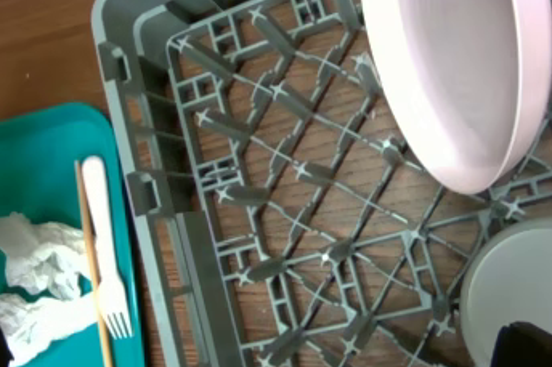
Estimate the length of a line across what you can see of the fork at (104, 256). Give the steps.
True span ≈ 15.5 cm
Endpoints: (88, 158), (118, 337)
Span in pixels = sqrt((118 - 88)^2 + (337 - 158)^2) = 181 px
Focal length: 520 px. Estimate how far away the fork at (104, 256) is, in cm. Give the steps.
Depth = focal length * true span / span in pixels = 520 * 15.5 / 181 = 44.5 cm
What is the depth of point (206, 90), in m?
0.43
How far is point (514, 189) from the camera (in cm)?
34.4
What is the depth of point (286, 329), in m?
0.38
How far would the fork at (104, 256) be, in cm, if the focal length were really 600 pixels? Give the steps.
Depth = focal length * true span / span in pixels = 600 * 15.5 / 181 = 51.4 cm
